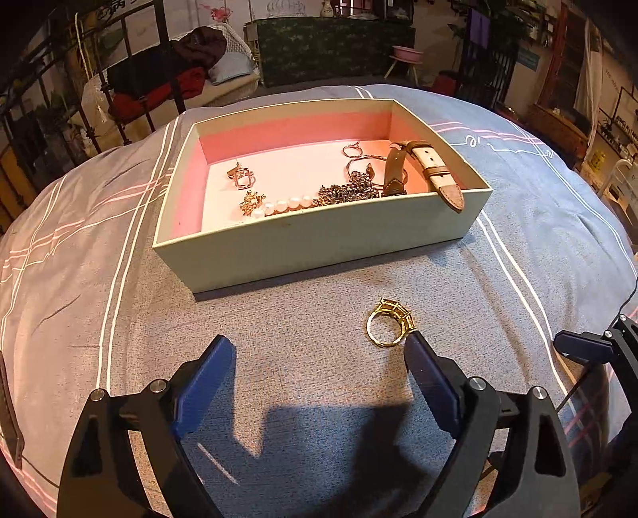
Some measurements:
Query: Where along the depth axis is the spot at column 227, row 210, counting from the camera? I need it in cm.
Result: 17.7 centimetres.
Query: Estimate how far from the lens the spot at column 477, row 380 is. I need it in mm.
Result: 65 millimetres.
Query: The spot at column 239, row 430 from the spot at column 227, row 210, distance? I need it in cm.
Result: 15.2 centimetres.
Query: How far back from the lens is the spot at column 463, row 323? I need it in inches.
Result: 4.9 inches.
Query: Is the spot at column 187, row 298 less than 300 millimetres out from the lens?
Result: Yes.
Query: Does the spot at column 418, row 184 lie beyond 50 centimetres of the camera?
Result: No.
